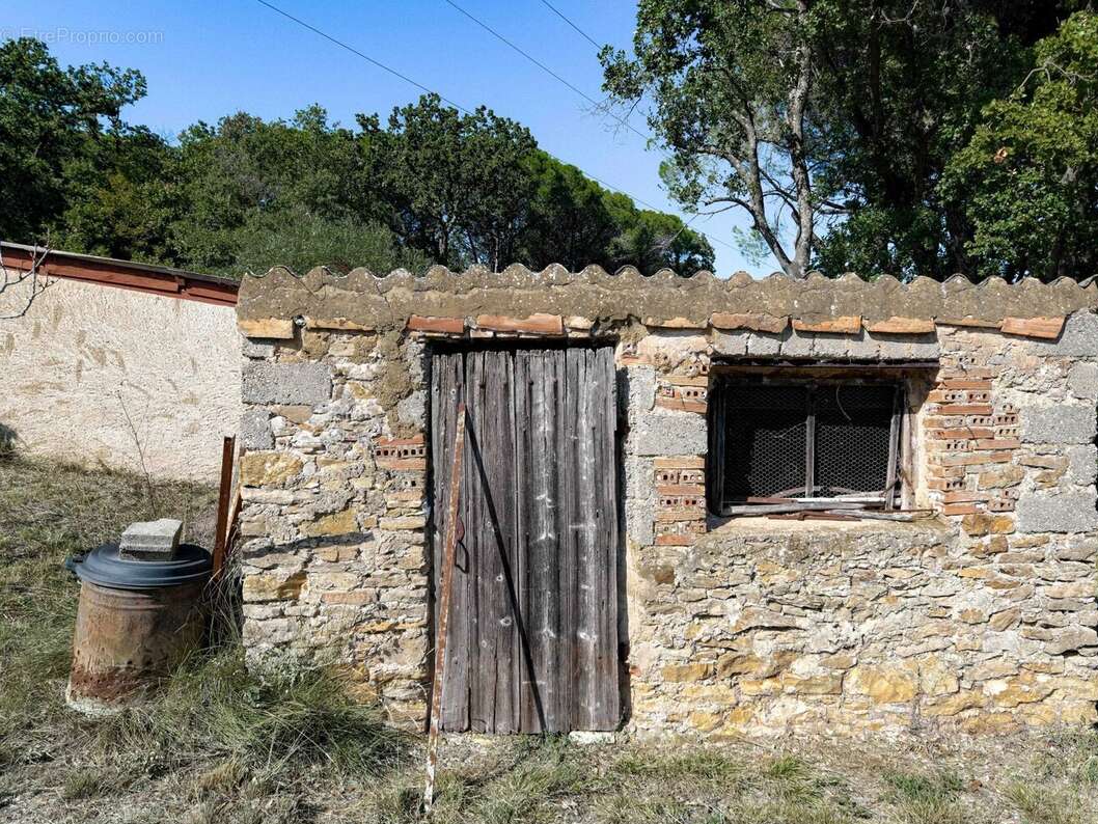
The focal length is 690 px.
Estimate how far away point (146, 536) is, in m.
3.95
